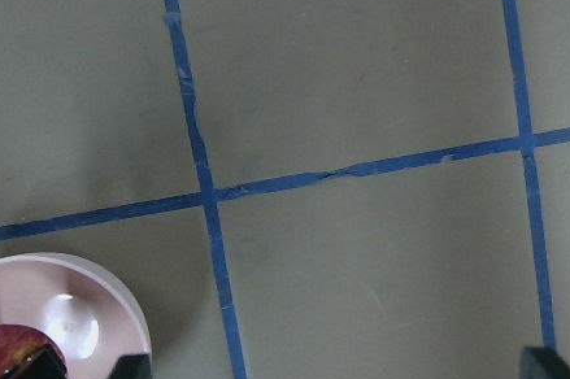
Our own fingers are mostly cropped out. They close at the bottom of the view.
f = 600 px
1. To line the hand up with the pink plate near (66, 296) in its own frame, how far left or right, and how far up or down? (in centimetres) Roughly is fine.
Left by 17 centimetres, down by 8 centimetres.
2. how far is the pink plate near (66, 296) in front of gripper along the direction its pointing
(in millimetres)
275 millimetres.
